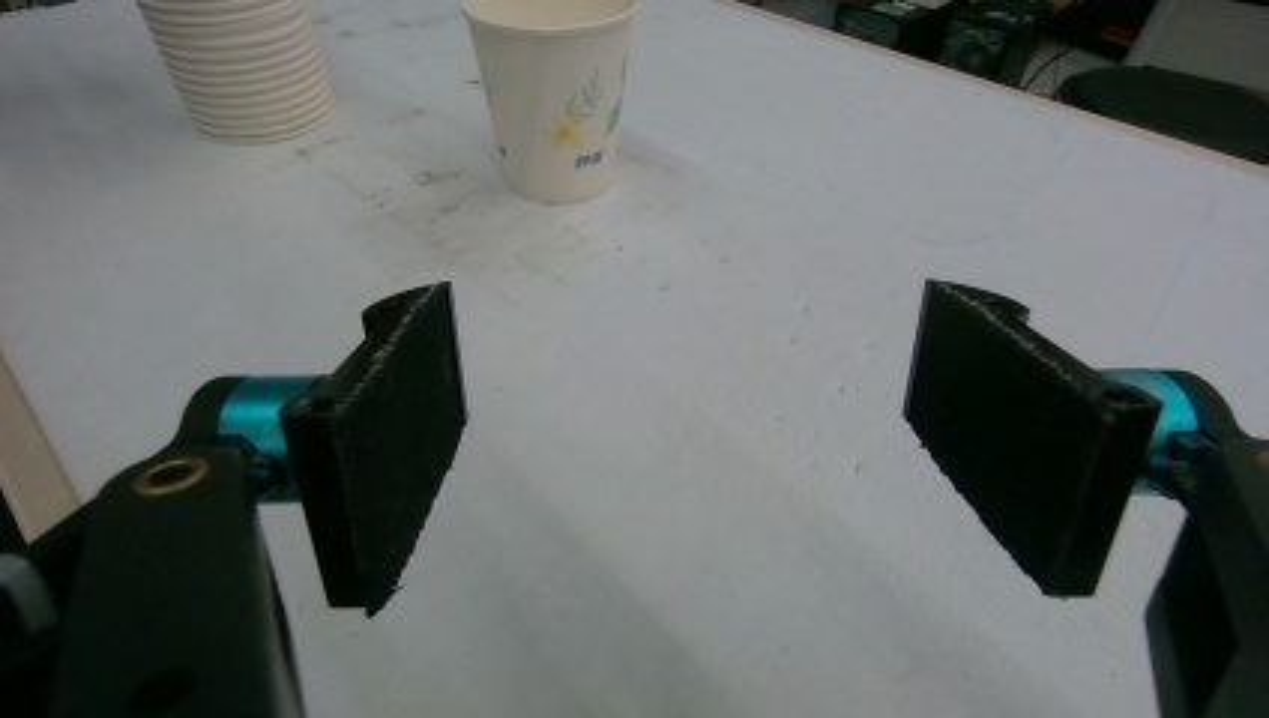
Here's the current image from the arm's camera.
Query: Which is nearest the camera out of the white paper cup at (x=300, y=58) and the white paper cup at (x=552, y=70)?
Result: The white paper cup at (x=552, y=70).
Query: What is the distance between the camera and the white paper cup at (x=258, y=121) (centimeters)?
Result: 32.8 cm.
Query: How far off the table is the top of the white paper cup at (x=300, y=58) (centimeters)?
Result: 3.7 cm.
